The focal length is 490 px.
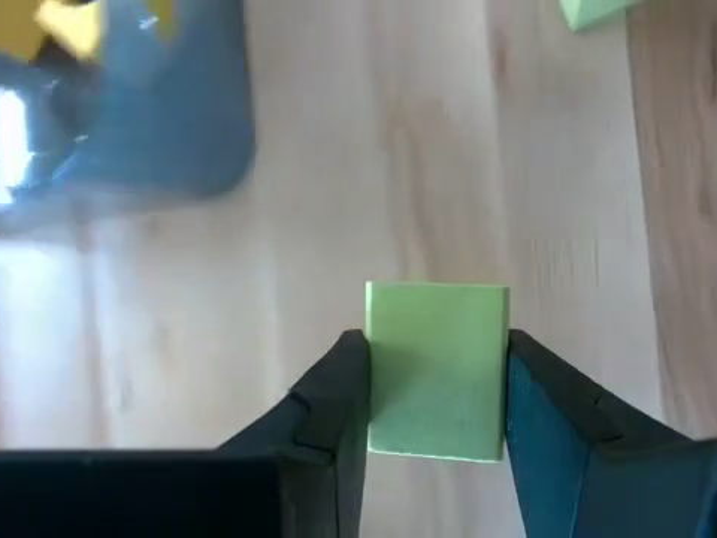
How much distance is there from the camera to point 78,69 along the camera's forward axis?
0.222 meters

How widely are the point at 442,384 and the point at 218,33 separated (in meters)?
0.144

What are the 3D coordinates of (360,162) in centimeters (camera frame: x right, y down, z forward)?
(0.1, -4.0, 18.2)

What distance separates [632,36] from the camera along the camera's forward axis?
0.499 feet

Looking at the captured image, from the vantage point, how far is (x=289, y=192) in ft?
0.629

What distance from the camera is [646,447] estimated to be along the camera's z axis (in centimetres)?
5.8

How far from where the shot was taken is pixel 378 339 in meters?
0.100

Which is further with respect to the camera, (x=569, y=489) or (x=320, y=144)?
(x=320, y=144)

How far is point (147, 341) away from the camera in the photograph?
213 millimetres

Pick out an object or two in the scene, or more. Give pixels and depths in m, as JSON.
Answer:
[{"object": "light green block", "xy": [435, 371], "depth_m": 0.097}]

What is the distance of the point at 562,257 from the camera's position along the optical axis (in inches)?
6.28

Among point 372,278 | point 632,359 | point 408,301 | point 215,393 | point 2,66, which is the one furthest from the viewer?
point 2,66

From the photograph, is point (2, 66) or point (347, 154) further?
point (2, 66)

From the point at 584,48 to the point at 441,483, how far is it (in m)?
0.159

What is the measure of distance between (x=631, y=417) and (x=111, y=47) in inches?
5.24

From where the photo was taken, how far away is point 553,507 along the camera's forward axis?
7.3cm

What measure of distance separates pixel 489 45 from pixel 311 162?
3.03 inches

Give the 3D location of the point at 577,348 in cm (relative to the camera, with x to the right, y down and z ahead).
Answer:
(7.4, 2.7, 15.8)
